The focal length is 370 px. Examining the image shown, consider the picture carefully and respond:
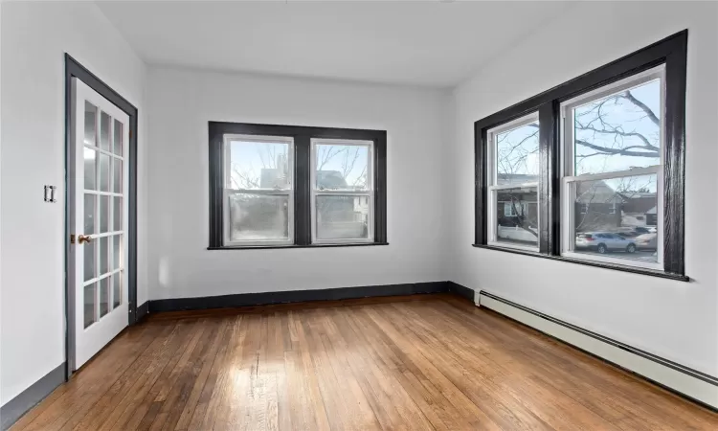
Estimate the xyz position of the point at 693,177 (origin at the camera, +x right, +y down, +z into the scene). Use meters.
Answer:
(2.05, -0.23, 2.26)

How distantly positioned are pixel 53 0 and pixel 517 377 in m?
4.00

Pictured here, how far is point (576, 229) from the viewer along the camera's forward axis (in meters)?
3.27

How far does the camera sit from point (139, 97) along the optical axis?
3928mm

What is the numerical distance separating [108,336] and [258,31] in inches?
120

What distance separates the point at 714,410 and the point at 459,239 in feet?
9.91

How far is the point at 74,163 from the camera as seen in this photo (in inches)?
104

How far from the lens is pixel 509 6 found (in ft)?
10.0

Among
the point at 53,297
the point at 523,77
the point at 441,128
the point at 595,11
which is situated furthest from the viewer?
the point at 441,128

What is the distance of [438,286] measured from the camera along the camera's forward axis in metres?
5.13

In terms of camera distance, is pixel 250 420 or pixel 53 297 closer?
pixel 250 420

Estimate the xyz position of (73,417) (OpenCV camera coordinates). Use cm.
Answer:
(-163, 115, 210)

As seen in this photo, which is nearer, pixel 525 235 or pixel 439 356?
pixel 439 356

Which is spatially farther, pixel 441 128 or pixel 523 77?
pixel 441 128

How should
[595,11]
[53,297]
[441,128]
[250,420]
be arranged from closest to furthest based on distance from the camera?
[250,420], [53,297], [595,11], [441,128]

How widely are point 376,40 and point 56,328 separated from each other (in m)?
3.51

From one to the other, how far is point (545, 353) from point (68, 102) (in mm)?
4025

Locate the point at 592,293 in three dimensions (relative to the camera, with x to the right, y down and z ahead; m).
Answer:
(1.87, 0.63, 2.95)

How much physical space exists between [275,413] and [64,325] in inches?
64.6

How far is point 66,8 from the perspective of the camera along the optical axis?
8.39 feet

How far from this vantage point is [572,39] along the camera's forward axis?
3131 millimetres

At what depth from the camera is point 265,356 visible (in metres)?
2.94

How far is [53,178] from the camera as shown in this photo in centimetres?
242
